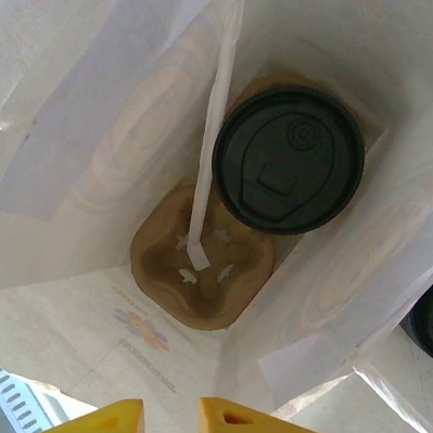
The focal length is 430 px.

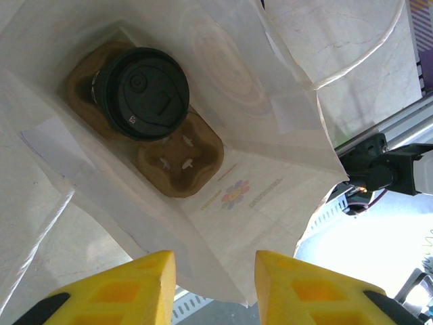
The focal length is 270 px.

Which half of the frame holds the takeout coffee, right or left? left
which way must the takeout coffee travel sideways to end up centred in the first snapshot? left
